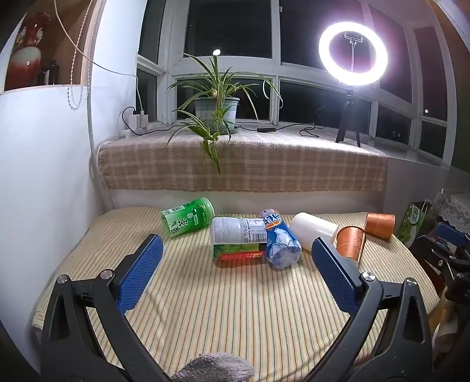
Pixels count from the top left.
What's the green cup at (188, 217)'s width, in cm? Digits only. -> 6.4
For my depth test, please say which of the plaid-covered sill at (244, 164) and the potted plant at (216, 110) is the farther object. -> plaid-covered sill
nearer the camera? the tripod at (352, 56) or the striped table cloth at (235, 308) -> striped table cloth
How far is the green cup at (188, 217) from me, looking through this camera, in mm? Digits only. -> 387
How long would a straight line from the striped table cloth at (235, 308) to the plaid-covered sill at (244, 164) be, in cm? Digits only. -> 32.9
